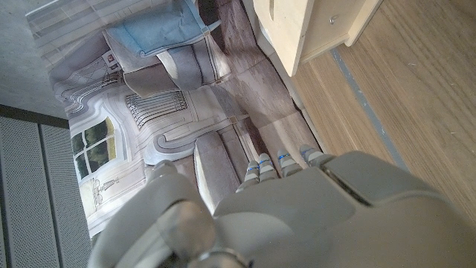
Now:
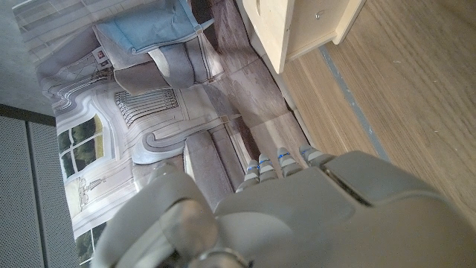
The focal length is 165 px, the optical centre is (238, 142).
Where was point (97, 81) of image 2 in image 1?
[108, 84]
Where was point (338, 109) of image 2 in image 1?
[349, 110]
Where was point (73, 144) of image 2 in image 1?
[86, 146]
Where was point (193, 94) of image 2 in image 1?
[201, 96]
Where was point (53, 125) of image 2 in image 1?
[65, 127]
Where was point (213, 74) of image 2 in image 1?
[220, 75]
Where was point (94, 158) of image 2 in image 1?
[107, 160]
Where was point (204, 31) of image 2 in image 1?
[211, 33]
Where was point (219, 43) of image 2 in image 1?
[225, 44]
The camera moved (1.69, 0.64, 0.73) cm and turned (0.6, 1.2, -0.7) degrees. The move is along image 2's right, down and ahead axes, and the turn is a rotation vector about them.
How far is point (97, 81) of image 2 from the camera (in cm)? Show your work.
Same point in image 1: (108, 84)
Lens distortion: small, but non-square pixels can throw off triangulation
Estimated depth ≈ 60.8 cm
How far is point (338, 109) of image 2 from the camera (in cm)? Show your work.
Same point in image 1: (349, 110)
Lens distortion: small
With the camera's turn undone = (349, 110) rotated by (-0.6, -1.2, 0.7) degrees = (344, 114)
Parallax in x = 344 - 338 = 6 px, too small to triangulate
Estimated depth ≈ 33.9 cm
